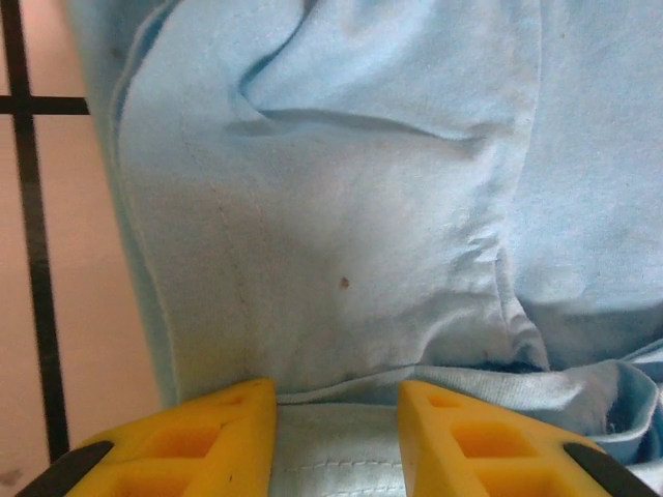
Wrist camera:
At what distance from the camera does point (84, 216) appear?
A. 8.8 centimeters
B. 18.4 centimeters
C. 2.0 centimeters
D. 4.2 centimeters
A
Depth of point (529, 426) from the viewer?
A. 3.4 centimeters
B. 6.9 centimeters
B
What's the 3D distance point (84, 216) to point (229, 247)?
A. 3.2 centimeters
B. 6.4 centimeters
A
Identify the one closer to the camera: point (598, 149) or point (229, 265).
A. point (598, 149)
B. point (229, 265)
B
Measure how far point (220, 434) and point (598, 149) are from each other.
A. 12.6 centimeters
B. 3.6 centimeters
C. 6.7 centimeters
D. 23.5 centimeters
A
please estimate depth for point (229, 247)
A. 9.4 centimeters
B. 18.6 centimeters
A
